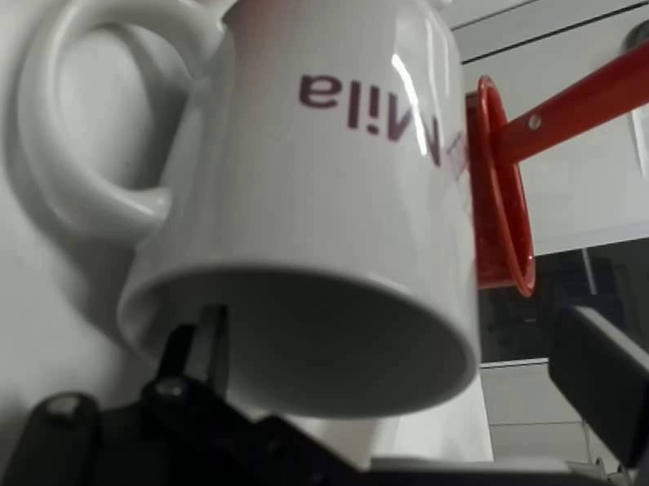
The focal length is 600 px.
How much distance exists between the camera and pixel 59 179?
121 millimetres

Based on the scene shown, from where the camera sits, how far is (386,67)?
143mm

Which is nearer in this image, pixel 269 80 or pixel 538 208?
pixel 269 80

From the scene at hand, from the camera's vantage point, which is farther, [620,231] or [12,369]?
[620,231]

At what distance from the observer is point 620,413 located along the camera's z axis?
5.41 inches

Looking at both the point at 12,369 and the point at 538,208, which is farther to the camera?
the point at 538,208

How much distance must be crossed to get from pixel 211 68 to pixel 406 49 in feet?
0.16

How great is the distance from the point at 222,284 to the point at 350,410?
0.05 metres

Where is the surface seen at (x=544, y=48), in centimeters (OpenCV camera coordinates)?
(101.8, -90.6, 290.8)

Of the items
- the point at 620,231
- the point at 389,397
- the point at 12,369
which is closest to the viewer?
the point at 12,369

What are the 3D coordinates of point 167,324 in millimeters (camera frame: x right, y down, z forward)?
(-40, 21, 148)

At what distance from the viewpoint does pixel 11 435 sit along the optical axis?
10.9cm

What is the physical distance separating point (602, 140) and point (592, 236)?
47.4cm

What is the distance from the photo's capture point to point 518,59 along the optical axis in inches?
116.62

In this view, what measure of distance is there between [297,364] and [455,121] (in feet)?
0.26

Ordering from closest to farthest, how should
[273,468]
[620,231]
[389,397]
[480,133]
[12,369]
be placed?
[273,468] → [12,369] → [389,397] → [480,133] → [620,231]

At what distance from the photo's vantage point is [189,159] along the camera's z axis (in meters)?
0.14

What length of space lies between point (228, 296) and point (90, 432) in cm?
7.8

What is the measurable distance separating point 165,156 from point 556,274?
3.40 m

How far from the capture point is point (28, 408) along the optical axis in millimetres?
113

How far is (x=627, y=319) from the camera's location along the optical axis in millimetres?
3239

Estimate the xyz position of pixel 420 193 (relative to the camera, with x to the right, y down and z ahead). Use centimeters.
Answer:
(2.1, -1.1, 13.2)

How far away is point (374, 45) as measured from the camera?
14.6cm
